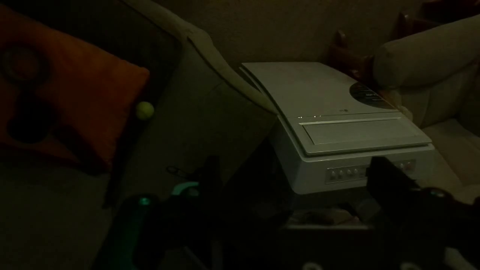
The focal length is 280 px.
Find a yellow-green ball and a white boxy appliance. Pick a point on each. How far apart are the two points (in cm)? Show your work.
Yellow-green ball: at (144, 111), depth ≈ 89.9 cm
White boxy appliance: at (337, 112), depth ≈ 91.8 cm
Difference across the image ≈ 63.6 cm
Depth difference = 91.8 − 89.9 = 1.9 cm
Distance = √(difference across the image² + depth difference²) = √(63.6² + 1.9²) = 63.6 cm
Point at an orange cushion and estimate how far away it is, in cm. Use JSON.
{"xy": [83, 86], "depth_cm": 74.6}
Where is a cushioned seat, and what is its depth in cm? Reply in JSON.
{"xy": [431, 60], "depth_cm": 109.7}
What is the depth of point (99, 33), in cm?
78.9
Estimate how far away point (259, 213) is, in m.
1.125
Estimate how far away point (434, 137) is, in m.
1.334
